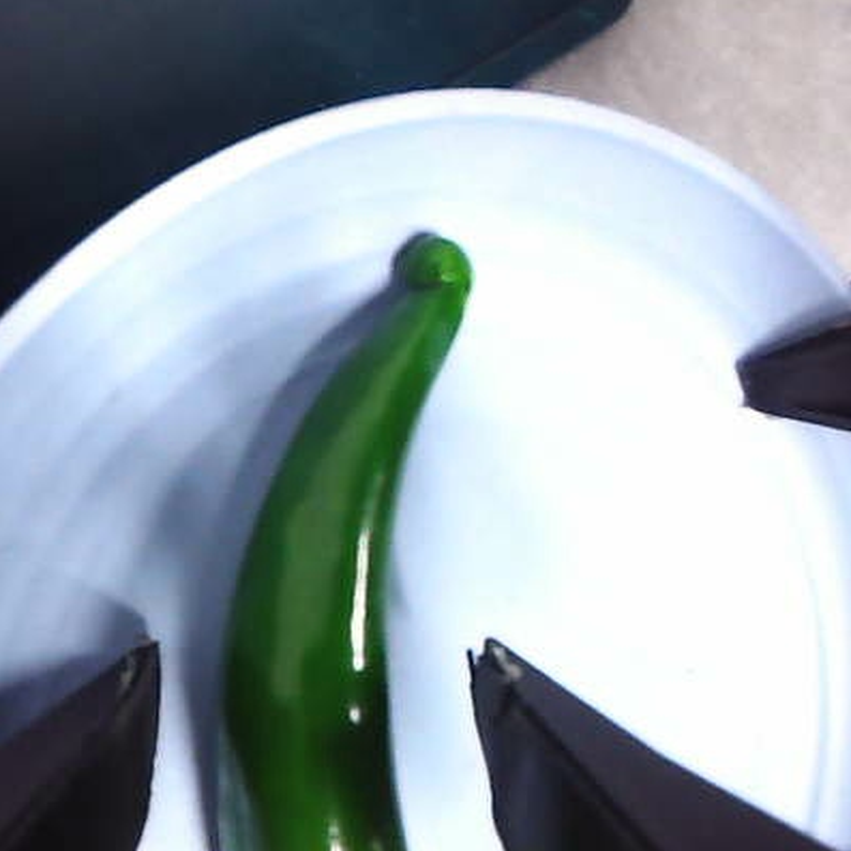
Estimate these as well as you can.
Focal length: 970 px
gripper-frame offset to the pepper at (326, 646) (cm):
left: 0.0, up: 0.7, forward: 0.4
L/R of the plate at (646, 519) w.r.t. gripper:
right
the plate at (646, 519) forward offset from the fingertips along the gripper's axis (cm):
6.4
